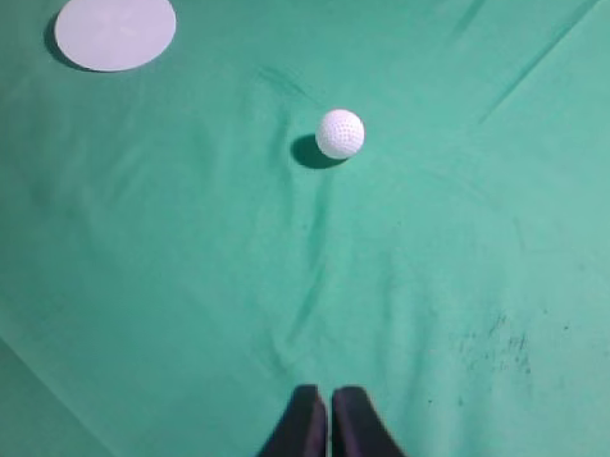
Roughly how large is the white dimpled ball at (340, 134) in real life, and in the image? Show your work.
Physical span ≈ 4.0 cm
Edges: (326, 156), (354, 114)
Span in pixels = √((354 - 326)² + (156 - 114)²) = 50 px
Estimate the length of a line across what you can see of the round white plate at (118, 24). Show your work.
Physical span ≈ 12.0 cm
Edges: (55, 26), (174, 26)
Span in pixels = 174 - 55 = 119 px
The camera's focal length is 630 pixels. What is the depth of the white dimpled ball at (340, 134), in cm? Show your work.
Distance from the camera = focal length × physical span / span in pixels = 630 × 4.0 / 50 = 50.4 cm
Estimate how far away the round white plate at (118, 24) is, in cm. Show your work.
Distance from the camera = focal length × physical span / span in pixels = 630 × 12.0 / 119 = 63.5 cm
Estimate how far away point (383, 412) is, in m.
0.405
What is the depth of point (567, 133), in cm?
53.0
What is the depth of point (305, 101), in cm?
57.4
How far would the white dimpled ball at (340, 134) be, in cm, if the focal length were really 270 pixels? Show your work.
Distance from the camera = focal length × physical span / span in pixels = 270 × 4.0 / 50 = 21.6 cm
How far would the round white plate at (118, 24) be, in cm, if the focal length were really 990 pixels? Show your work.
Distance from the camera = focal length × physical span / span in pixels = 990 × 12.0 / 119 = 99.8 cm
